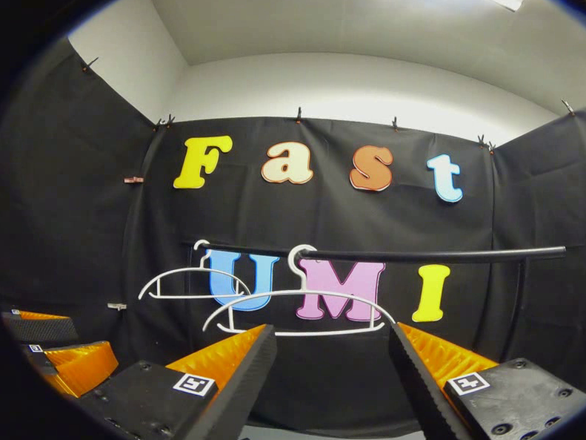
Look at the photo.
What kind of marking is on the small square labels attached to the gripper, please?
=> A black-and-white square code pattern
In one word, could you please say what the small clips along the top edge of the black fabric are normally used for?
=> Fastening
I'd like the distance from the camera to the rail at (427, 257). Give it in cm.
=> 28.1
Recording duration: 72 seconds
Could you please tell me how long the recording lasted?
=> 72 seconds
What distance is the point at (448, 189) from the camera at in cm?
=> 94.7
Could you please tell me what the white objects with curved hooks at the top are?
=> They are clothes hangers.
